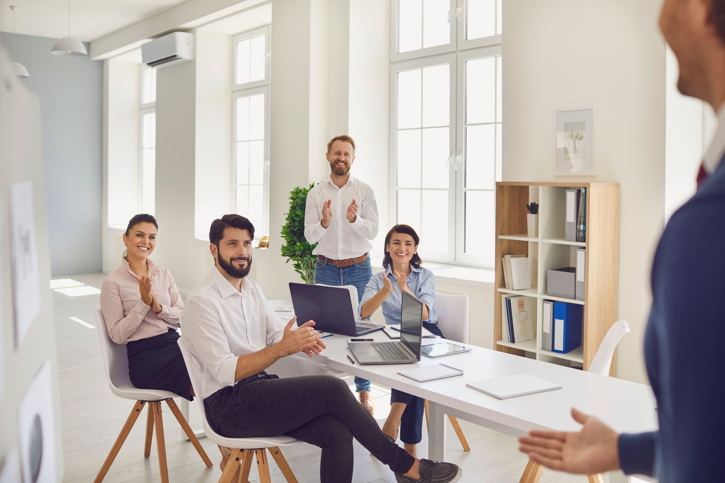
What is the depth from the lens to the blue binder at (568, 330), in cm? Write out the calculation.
Edge pixels: (567, 302), (565, 353)
Physical size across the line of sight ~ 30.8 cm
Apparent size = sqrt((567 - 565)**2 + (353 - 302)**2) = 51 px
Focal length ~ 610 px
Distance = focal length * physical size / apparent size = 610 * 30.8 / 51 = 368.4 cm
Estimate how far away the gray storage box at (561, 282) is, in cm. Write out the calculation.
Edge pixels: (567, 266), (567, 298)
Physical size across the line of sight ~ 18.9 cm
Apparent size = 298 - 266 = 32 px
Distance = focal length * physical size / apparent size = 610 * 18.9 / 32 = 360.3 cm
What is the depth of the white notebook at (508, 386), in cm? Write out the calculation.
Edge pixels: (466, 384), (561, 388)
Physical size across the line of sight ~ 33.7 cm
Apparent size = sqrt((561 - 466)**2 + (388 - 384)**2) = 95 px
Distance = focal length * physical size / apparent size = 610 * 33.7 / 95 = 216.4 cm
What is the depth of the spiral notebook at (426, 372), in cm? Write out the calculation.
Edge pixels: (397, 372), (463, 371)
Physical size across the line of sight ~ 25.3 cm
Apparent size = sqrt((463 - 397)**2 + (372 - 371)**2) = 66 px
Distance = focal length * physical size / apparent size = 610 * 25.3 / 66 = 233.8 cm
